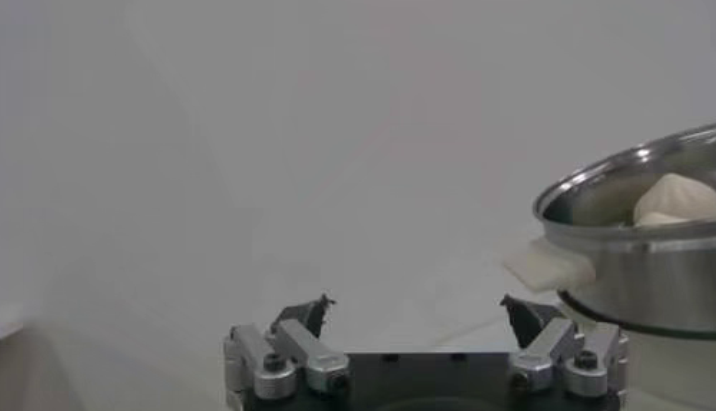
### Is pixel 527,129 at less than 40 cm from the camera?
No

